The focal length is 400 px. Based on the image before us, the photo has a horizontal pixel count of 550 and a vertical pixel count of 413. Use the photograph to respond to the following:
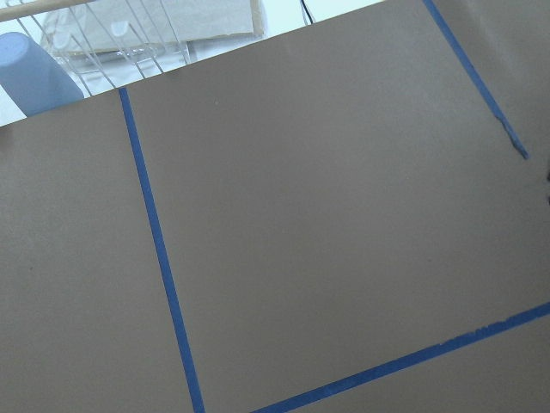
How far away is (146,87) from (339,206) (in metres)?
0.280

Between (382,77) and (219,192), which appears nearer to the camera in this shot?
(219,192)

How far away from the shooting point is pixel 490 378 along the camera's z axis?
1.203ft

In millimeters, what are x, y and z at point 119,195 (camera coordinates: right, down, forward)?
(-176, -15, 451)

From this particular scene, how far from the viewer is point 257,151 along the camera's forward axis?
457 mm

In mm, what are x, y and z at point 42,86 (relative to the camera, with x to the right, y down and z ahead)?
(-282, -148, 483)

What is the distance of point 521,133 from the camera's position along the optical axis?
1.453 feet

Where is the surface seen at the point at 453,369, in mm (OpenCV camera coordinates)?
(165, 149, 371)

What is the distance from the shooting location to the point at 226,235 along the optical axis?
1.403 ft

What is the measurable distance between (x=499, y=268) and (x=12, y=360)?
1.627 ft

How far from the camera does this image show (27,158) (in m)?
0.474

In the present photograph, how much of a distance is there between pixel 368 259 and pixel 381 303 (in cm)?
4.5

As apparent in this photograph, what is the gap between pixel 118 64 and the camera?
24.13 inches

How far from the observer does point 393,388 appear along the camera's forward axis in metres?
0.370

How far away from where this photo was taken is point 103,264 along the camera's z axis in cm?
42.6

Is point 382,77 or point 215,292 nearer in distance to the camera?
point 215,292

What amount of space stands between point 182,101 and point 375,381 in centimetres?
37.5

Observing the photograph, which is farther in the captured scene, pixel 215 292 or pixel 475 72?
pixel 475 72

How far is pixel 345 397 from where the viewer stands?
37.0 centimetres

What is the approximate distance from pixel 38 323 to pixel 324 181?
0.333 meters

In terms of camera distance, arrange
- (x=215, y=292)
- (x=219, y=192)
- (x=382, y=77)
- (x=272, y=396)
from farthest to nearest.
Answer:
(x=382, y=77) > (x=219, y=192) > (x=215, y=292) > (x=272, y=396)

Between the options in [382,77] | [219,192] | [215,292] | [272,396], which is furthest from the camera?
[382,77]

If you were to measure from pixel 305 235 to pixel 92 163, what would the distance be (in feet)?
0.859
